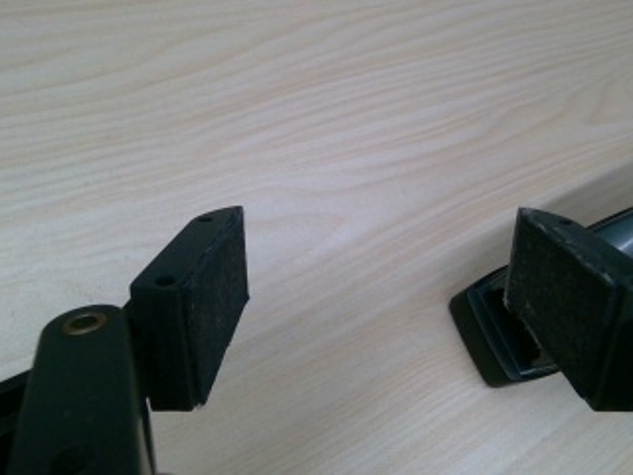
which nearer the spot at (612, 353) or the spot at (537, 123) ... The spot at (612, 353).
the spot at (491, 52) depth ... 29.3 centimeters.
estimated 3D distance, the spot at (319, 357) to the spot at (537, 123) ... 21.0 centimeters.
Euclidean the spot at (60, 329)–the spot at (612, 353) ... 9.3 centimeters.
the spot at (60, 329) depth (from camera) ... 7.3 centimeters.
farther object (the spot at (319, 357) | the spot at (182, 262)) ... The spot at (319, 357).
range to the spot at (544, 226) ... 8.9 centimeters.
